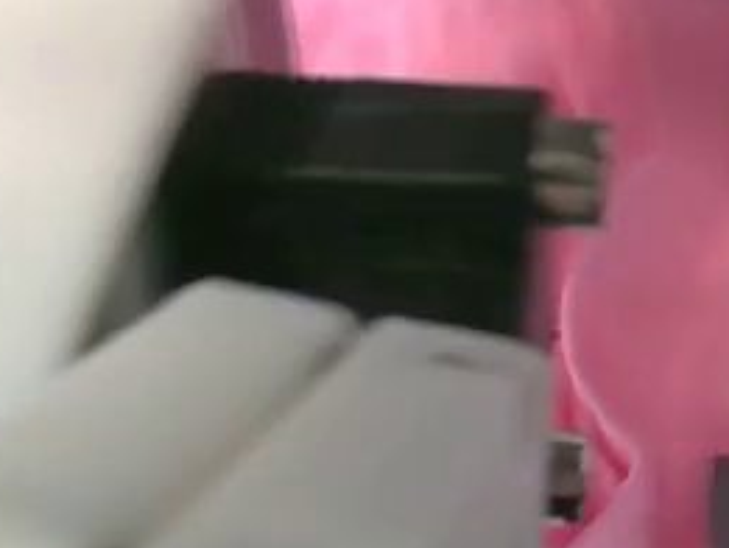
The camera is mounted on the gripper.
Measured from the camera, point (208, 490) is 2.8 inches away.
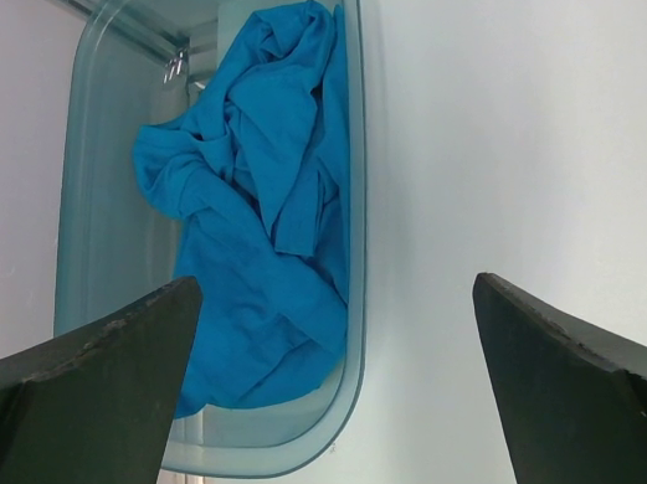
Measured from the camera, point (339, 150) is 11.6 inches away.
